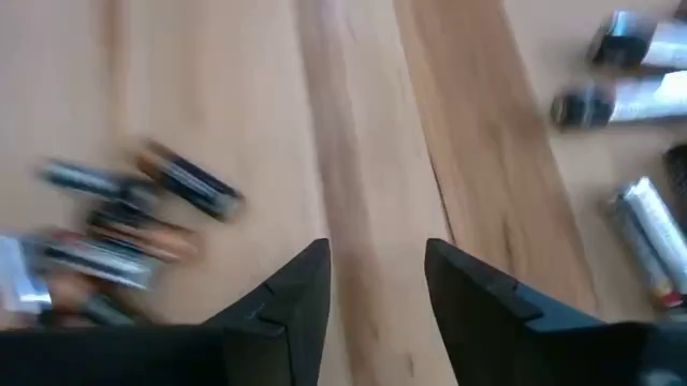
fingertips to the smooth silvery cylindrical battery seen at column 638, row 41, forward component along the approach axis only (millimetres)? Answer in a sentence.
To be level with the smooth silvery cylindrical battery seen at column 638, row 41, the gripper must still advance 35 mm.
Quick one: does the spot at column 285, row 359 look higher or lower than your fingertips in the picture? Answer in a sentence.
In the picture, the spot at column 285, row 359 appears lower than the fingertips.
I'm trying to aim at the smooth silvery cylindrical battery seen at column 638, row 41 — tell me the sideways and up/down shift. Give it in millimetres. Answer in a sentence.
The gripper is lined up with the smooth silvery cylindrical battery seen at column 638, row 41 once it moves 89 mm right and 63 mm up.
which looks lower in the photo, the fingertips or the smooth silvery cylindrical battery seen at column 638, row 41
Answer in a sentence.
The fingertips are lower in the photo.
